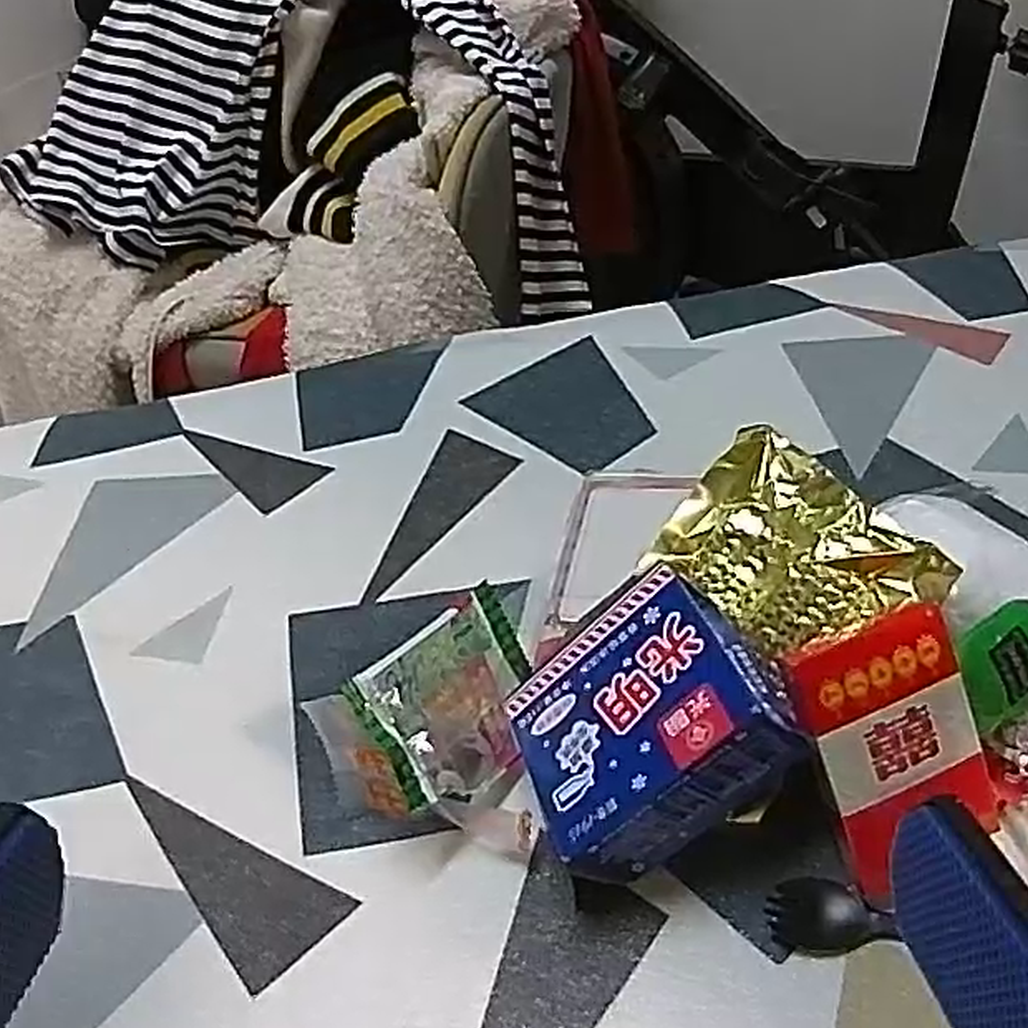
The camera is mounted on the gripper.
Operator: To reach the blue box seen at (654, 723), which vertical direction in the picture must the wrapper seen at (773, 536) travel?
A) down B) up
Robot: A
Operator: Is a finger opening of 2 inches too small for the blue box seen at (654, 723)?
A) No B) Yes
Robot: B
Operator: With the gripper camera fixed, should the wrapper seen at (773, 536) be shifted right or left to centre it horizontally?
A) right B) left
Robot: B
